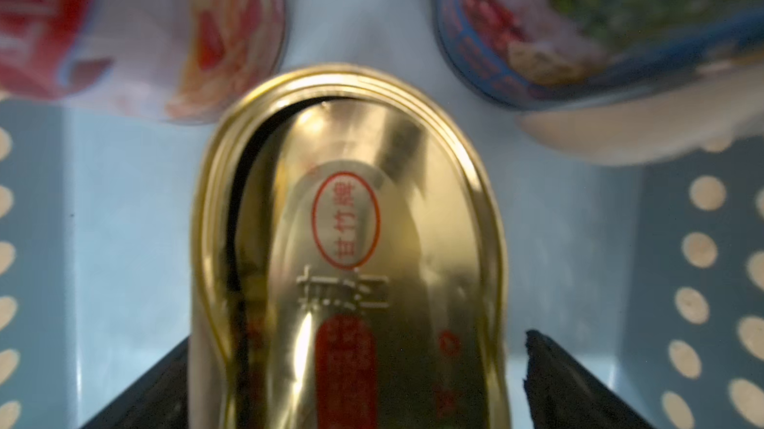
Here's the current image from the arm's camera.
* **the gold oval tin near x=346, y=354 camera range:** 7.2 cm.
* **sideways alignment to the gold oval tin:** 0.5 cm to the left.
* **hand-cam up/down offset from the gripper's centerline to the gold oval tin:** 2.2 cm up.
